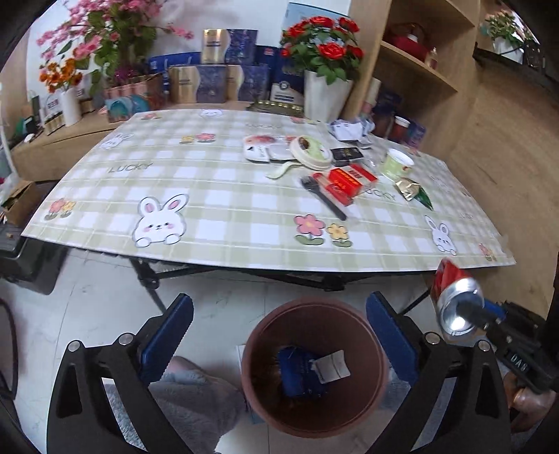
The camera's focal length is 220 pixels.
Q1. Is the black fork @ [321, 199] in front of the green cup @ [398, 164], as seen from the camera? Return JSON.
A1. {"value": true}

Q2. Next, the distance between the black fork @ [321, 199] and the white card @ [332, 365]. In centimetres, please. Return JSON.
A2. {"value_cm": 39.5}

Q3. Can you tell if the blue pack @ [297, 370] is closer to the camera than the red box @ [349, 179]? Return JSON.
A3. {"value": false}

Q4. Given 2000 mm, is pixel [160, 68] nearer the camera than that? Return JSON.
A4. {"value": true}

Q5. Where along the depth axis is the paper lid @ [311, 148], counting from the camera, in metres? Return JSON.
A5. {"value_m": 0.384}

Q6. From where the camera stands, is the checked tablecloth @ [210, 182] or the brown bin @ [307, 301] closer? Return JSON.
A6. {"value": "checked tablecloth"}

